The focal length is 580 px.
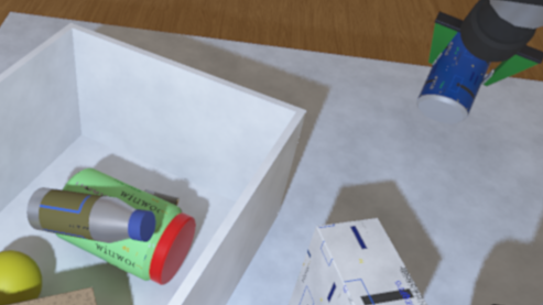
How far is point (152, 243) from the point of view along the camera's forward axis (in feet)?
1.885

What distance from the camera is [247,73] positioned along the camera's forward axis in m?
0.951

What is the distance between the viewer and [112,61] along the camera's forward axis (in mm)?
675

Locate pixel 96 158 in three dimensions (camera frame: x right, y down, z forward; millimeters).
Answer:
(-233, 6, 752)

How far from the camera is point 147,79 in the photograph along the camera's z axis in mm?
672

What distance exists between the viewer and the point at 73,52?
688mm

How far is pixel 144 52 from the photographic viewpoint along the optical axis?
0.655 meters

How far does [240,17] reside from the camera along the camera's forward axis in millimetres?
2710

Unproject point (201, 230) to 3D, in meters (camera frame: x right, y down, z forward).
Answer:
(-0.085, 0.094, 0.694)

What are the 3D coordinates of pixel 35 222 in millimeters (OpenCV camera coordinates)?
(-234, 69, 551)

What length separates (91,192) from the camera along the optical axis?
0.596 meters

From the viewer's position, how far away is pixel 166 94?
2.209 feet
